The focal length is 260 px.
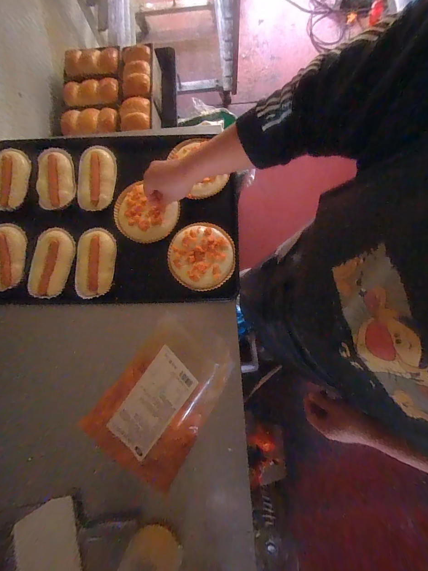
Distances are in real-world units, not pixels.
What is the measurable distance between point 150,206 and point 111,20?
1302 millimetres

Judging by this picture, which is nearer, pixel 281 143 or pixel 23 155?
pixel 281 143

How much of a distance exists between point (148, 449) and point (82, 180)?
0.597 metres

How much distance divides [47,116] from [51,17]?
2.056ft

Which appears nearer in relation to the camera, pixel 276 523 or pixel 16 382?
pixel 16 382

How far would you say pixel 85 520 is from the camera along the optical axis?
0.564m

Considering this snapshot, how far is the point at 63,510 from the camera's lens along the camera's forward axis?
0.738 metres

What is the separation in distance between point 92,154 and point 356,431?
0.798 meters

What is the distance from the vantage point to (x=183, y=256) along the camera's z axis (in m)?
0.572

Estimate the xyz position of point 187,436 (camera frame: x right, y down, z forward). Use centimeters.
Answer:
(-5.1, 28.2, 52.4)

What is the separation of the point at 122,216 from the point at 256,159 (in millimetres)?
336

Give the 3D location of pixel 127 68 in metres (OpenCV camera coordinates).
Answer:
(-0.298, -0.750, 0.816)

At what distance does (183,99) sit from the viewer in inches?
59.52

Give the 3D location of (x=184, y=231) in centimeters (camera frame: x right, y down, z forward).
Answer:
(-6.7, -12.9, 57.5)

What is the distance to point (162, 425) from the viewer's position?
50.2 cm

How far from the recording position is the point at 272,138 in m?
0.368

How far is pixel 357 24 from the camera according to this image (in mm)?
1528

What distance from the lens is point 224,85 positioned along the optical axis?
1393 mm

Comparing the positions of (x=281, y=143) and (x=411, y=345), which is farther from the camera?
(x=281, y=143)

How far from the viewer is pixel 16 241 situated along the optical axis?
1.968 ft

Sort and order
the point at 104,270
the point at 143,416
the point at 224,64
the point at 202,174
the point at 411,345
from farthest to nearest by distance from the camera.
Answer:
the point at 224,64
the point at 104,270
the point at 143,416
the point at 202,174
the point at 411,345

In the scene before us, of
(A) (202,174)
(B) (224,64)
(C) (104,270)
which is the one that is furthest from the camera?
(B) (224,64)

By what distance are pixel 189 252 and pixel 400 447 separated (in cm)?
50.9
